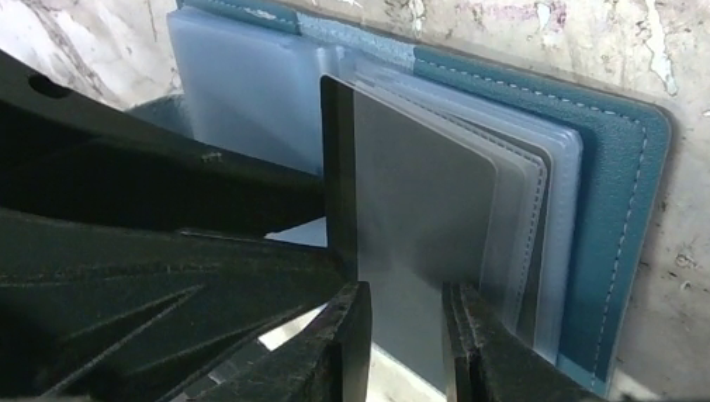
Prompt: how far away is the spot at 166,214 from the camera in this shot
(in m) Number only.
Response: 0.179

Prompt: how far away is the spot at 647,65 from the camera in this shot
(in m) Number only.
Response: 0.102

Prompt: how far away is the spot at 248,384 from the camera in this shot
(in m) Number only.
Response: 0.086

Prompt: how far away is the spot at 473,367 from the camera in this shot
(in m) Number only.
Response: 0.091

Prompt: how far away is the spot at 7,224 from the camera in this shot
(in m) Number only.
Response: 0.135

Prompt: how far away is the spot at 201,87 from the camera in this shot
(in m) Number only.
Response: 0.197

